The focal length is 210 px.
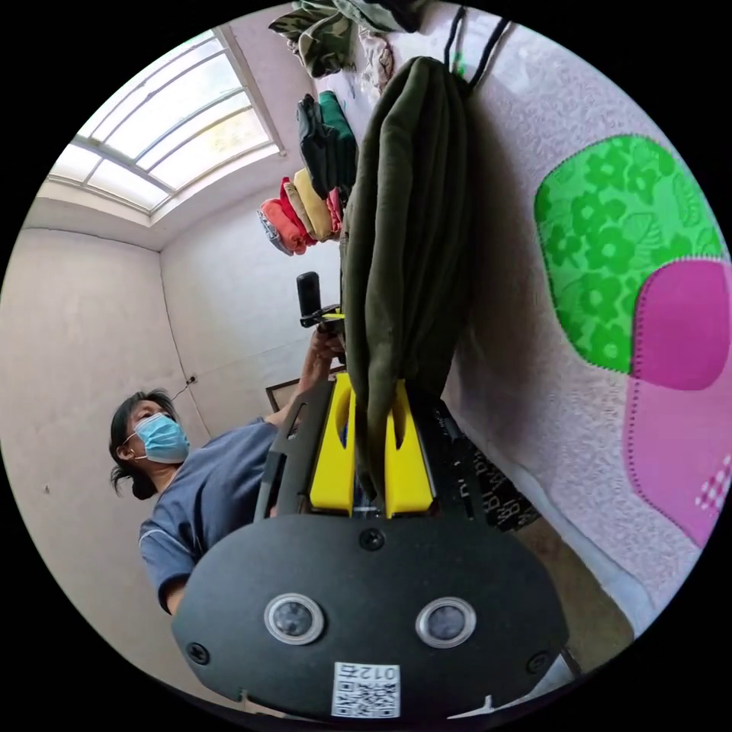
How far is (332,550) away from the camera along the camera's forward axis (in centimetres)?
4.1

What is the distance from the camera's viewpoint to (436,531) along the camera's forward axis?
0.045 meters

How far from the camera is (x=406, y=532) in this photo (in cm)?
4.5

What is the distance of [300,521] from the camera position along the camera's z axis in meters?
0.046
